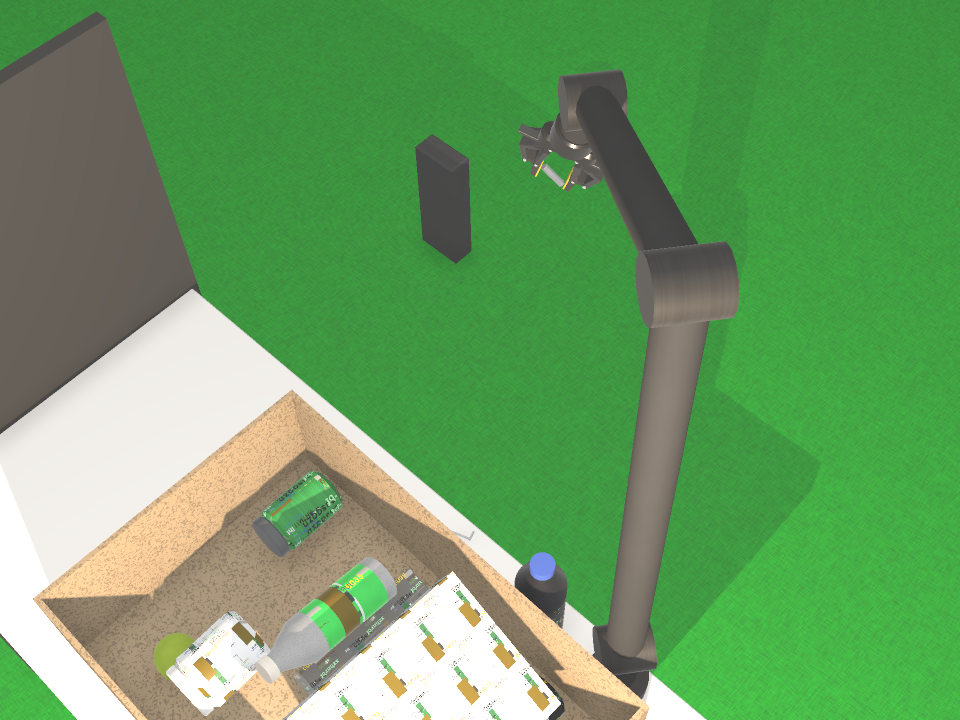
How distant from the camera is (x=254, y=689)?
1.497 metres

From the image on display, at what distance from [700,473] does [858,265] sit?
66.1cm

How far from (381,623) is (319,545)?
0.195 metres

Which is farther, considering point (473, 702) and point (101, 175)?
point (101, 175)

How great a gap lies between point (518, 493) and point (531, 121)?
3.348ft

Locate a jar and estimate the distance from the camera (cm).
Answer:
(218, 662), 140.9 cm

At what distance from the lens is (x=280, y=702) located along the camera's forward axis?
1487 millimetres

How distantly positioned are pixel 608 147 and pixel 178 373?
90.0 centimetres

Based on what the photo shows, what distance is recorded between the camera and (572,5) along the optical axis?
3151 mm

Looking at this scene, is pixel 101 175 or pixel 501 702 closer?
pixel 501 702

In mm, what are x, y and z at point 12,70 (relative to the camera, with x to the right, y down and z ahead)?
(-541, -335, 1378)

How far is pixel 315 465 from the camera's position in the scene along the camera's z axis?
1674mm

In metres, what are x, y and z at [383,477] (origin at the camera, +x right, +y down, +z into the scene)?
(-0.119, 0.145, 1.474)

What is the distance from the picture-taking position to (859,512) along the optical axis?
2.316 metres

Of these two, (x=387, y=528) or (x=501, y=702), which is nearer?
(x=501, y=702)

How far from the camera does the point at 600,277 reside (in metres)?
2.644

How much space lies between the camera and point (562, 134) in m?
1.332

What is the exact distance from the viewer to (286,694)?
58.77 inches
